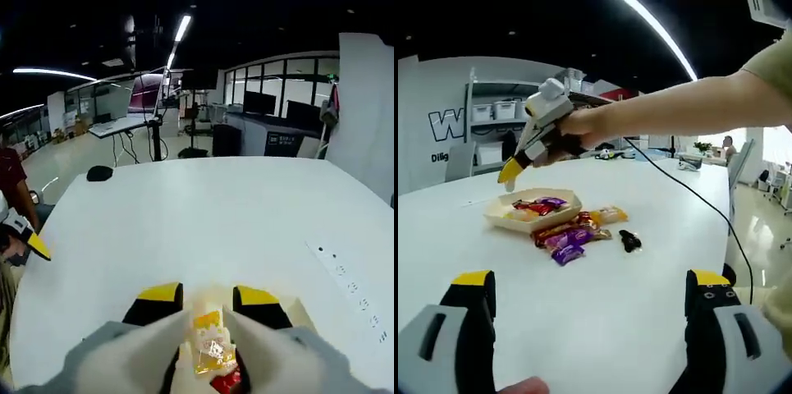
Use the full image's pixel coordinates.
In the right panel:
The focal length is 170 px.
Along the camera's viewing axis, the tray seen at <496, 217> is 28.1 cm out.
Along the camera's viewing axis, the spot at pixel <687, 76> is 348.1 cm out.
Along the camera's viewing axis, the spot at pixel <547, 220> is 28.3 cm out.
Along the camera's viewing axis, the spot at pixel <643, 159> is 137.9 cm out.
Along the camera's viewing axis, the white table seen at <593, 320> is 13.6 cm out.
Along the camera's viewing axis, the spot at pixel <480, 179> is 79.0 cm out.
